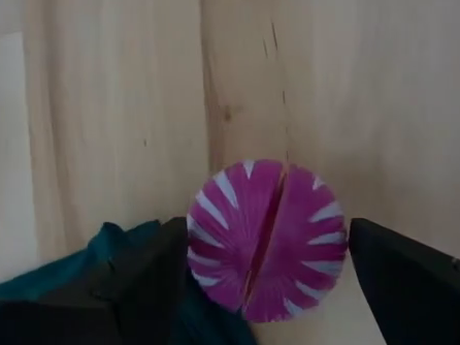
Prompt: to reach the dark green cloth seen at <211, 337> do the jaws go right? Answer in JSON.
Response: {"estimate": false}

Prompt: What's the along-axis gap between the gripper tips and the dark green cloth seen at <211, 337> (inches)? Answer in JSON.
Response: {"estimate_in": 0.3}

